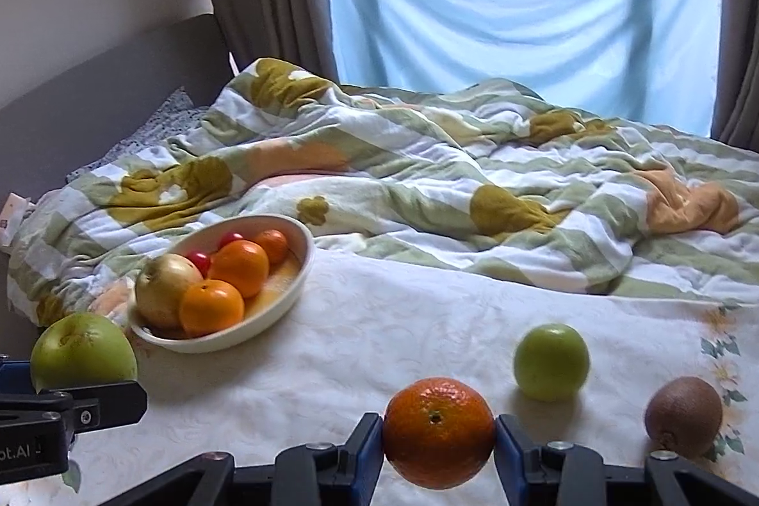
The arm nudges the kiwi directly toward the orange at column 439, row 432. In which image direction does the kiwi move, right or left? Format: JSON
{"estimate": "left"}
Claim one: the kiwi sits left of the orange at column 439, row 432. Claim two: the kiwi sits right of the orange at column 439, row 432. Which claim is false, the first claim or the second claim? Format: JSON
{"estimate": "the first claim"}
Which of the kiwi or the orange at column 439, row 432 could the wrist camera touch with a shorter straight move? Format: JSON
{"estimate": "the orange"}
